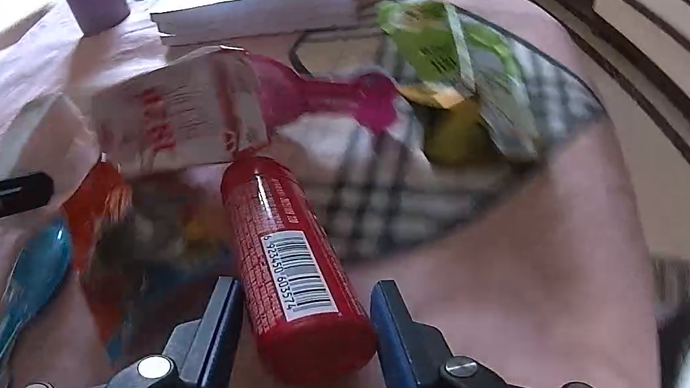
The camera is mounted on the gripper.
Input: If a flash went off at the camera, which object would its light reach first, the red tube or the blue brush seen at (38, 272)?
A: the blue brush B: the red tube
Output: B
Input: After rotating this photo by 180 degrees, is the blue brush seen at (38, 272) to the left or right of the red tube?
A: left B: right
Output: B
Input: Suppose someone at the camera is told the blue brush seen at (38, 272) is leftward of the red tube. Were they told the truth?
A: yes B: no
Output: A
Input: Which wording, farther from or closer to, turns 'the red tube is ___ the lens than the blue brush seen at (38, 272)' into a correct statement?
A: closer to B: farther from
Output: A
Input: Which of the blue brush seen at (38, 272) or the pink brush seen at (288, 95) would a wiper moving downward from the image's top border reach sooner?
A: the pink brush B: the blue brush
Output: A
